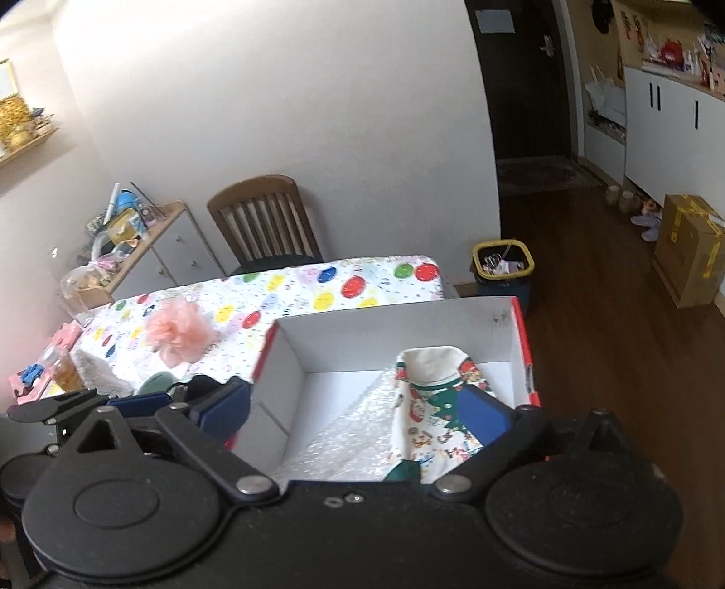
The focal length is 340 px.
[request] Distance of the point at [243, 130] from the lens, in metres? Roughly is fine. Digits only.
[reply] 1.05
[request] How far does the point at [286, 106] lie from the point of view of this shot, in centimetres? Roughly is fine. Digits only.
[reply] 99
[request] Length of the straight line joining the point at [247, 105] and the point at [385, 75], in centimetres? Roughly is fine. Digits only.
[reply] 49
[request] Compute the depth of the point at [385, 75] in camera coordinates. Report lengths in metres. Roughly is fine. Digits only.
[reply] 0.89
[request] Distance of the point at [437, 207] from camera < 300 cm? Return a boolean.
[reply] true
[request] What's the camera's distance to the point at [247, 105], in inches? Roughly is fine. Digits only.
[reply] 39
